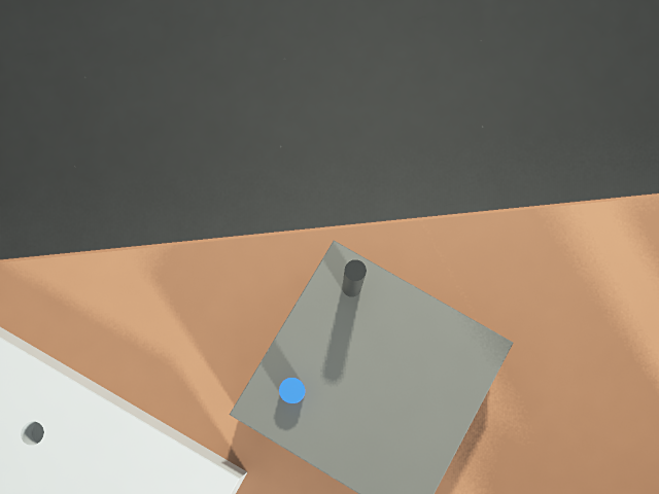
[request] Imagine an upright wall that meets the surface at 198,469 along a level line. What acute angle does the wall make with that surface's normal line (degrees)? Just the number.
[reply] 0
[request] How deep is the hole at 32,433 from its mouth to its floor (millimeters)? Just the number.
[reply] 13
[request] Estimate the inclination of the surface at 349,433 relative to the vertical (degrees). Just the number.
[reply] 90
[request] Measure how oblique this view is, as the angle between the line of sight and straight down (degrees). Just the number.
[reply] 13
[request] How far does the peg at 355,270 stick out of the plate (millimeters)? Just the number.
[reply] 42
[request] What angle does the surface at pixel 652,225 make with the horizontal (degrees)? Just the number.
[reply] 0
